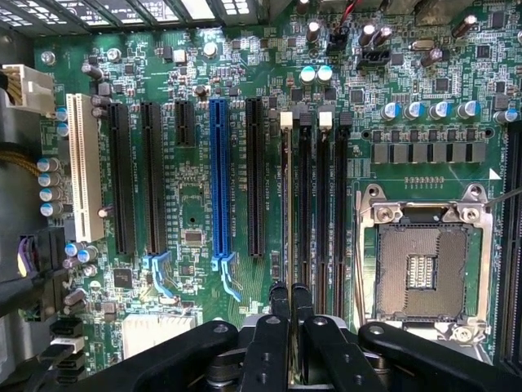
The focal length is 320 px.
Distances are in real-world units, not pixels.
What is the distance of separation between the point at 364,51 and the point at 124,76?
5.45 inches

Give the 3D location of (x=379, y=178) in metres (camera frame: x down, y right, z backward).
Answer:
(-0.012, 0.068, -0.184)

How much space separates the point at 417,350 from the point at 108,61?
21.0 cm

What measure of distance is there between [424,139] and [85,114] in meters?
0.193

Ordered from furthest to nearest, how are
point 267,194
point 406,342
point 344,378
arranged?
point 267,194, point 406,342, point 344,378

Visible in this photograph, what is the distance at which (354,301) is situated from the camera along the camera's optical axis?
19.1cm

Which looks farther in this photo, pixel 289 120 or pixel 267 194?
pixel 267 194

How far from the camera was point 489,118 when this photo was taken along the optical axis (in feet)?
0.575

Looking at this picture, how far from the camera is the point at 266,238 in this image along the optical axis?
0.193 m

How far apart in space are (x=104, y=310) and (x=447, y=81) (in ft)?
0.810

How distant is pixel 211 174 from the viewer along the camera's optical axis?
0.630 ft

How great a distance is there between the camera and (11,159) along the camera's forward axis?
0.182 meters

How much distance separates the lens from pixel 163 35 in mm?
186

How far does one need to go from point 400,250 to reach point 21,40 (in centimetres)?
25.6

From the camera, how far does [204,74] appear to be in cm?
18.7

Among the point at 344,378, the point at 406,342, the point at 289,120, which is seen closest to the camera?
the point at 344,378

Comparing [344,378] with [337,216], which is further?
[337,216]

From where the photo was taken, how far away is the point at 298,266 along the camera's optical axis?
0.191m

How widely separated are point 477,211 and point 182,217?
16.9 cm

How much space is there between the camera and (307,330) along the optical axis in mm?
104

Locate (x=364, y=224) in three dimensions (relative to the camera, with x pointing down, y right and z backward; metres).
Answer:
(0.015, 0.060, -0.186)

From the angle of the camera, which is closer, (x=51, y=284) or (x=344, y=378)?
(x=344, y=378)

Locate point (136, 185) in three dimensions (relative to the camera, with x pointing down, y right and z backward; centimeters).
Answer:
(-0.8, -7.6, -19.6)
